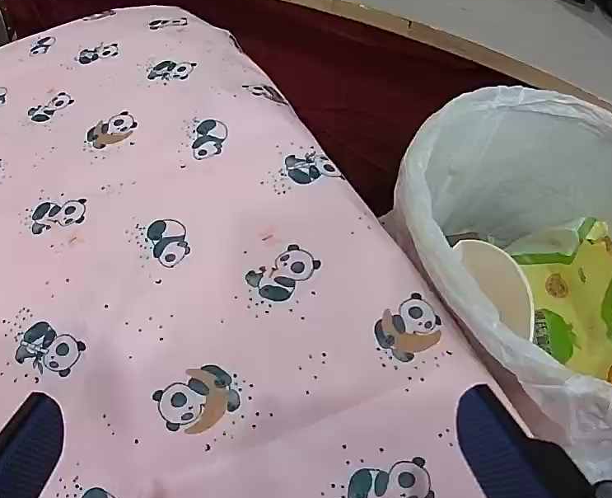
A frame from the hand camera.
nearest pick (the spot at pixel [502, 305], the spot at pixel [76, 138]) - the spot at pixel [502, 305]
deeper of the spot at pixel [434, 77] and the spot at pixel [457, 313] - the spot at pixel [434, 77]
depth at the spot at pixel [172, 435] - 20 cm
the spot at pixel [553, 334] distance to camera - 34 cm
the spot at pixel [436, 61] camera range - 43 cm
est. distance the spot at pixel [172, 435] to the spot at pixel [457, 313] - 14 cm
